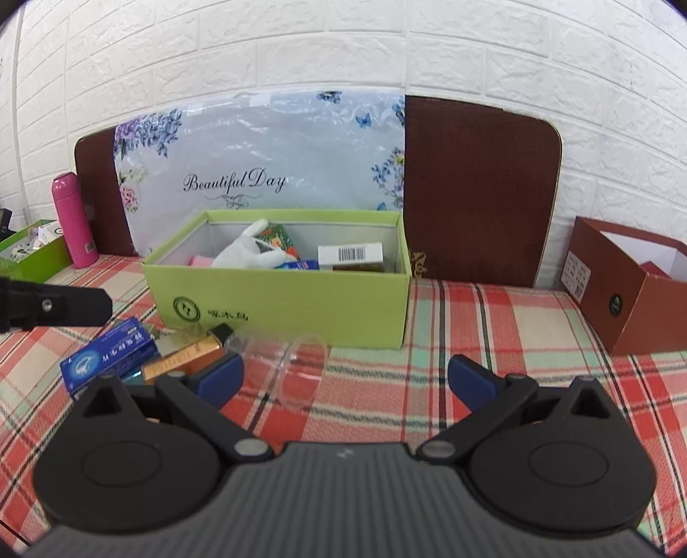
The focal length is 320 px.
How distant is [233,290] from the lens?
0.957ft

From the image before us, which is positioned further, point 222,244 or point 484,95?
point 222,244

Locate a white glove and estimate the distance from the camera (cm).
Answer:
(249, 253), 34.0 cm

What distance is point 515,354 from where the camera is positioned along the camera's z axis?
11.66 inches

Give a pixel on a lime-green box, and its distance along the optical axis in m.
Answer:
[279,300], 0.291 m

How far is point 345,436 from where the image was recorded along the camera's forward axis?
0.232 metres

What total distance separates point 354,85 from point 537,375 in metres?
0.400

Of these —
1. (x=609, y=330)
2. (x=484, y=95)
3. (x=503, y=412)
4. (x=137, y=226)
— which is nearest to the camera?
(x=503, y=412)

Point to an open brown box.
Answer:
[622, 288]

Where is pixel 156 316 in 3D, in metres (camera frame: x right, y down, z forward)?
(-0.240, 0.047, 0.355)

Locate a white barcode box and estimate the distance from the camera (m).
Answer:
(350, 253), 0.320 m

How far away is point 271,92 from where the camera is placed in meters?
0.369

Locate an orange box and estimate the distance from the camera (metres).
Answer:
[184, 356], 0.260 metres

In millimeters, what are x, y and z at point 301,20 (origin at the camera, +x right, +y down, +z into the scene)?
(-58, -342, 317)

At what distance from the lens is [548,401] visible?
7.3 cm

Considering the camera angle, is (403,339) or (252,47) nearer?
(403,339)

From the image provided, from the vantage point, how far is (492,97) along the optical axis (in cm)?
32.9

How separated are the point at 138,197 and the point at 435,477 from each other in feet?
1.906

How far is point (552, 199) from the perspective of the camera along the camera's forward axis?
0.352m

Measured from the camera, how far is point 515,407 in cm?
6.9

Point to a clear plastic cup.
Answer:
(296, 365)

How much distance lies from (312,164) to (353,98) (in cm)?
10.1

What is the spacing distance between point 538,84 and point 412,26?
18.0 centimetres
